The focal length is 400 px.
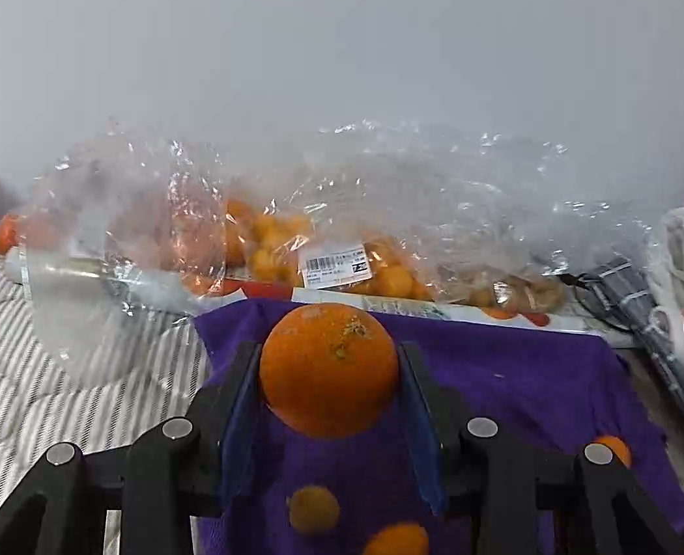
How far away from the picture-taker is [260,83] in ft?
1.099

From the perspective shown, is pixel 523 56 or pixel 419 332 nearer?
pixel 419 332

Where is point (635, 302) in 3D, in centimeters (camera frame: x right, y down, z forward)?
(32.6, 3.4, 35.7)

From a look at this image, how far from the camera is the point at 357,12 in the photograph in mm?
306

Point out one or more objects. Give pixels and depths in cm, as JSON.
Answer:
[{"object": "purple cloth", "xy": [518, 384], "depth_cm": 30.3}]

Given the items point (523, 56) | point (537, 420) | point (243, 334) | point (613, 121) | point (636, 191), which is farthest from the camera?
point (636, 191)

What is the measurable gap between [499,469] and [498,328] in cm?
26.0

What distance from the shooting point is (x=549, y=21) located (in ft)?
1.052

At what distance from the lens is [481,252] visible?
36.6 centimetres

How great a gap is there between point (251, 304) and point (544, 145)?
29.7 centimetres

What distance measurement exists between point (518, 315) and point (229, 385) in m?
0.309

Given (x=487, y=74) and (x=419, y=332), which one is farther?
(x=487, y=74)

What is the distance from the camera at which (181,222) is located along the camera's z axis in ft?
0.936

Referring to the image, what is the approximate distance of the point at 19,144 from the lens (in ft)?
1.052

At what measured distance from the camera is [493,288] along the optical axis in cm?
36.9

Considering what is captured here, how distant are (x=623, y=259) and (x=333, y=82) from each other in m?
0.400

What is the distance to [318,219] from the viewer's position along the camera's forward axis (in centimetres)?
34.1

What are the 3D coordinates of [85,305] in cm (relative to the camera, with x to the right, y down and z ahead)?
(-19.4, 2.4, 25.9)
